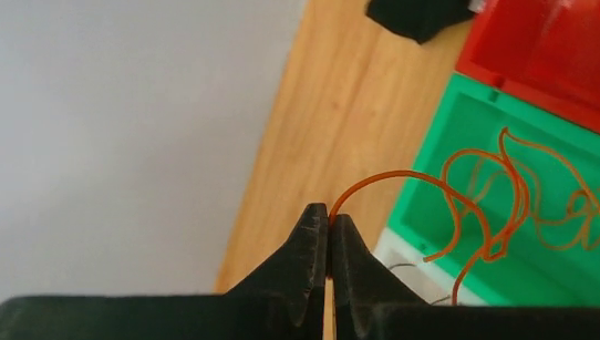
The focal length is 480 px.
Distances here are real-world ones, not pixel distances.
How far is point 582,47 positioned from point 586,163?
8.0cm

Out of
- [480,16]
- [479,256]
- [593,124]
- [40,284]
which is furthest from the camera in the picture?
[40,284]

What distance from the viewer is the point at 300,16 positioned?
53.5 cm

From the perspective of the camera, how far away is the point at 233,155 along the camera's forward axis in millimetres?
579

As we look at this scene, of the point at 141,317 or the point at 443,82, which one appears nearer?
the point at 141,317

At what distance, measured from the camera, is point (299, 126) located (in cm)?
53.8

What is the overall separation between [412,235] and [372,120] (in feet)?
0.524

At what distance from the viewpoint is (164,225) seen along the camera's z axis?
569 millimetres

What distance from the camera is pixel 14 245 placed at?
1.552 ft

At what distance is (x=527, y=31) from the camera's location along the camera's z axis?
321 millimetres

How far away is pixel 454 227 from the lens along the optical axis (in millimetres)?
349

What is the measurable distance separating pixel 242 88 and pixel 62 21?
19.3 centimetres

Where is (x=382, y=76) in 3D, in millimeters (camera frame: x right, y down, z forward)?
(79, -89, 451)

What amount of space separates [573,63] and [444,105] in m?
0.101

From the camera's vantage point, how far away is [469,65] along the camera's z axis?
298 mm

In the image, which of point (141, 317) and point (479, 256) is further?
point (479, 256)

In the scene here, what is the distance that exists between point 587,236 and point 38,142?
0.453 metres

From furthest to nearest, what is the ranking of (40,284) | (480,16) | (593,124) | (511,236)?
(40,284)
(511,236)
(480,16)
(593,124)

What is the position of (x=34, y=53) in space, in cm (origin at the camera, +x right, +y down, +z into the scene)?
(-21.6, -9.5, 40.2)

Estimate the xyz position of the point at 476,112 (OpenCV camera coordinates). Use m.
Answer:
(0.126, -0.041, 0.331)

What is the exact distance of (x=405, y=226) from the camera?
0.336m

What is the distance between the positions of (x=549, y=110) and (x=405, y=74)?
0.595ft

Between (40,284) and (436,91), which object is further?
(40,284)
